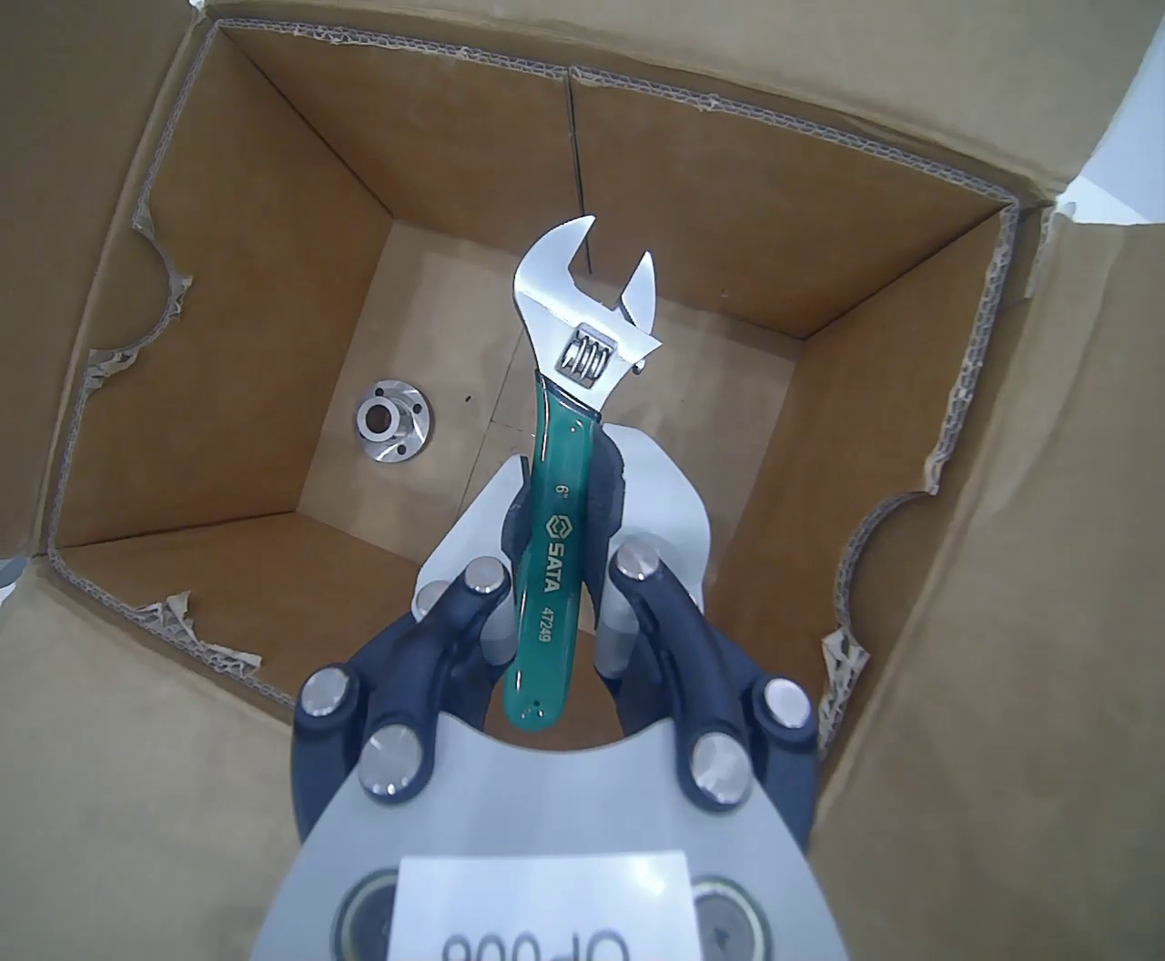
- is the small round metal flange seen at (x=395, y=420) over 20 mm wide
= Yes
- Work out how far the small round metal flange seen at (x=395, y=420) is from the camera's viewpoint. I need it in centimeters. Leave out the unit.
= 28.2
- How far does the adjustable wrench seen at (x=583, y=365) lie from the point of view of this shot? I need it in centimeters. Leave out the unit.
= 12.0
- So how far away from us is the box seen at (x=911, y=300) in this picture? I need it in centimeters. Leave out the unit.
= 16.1
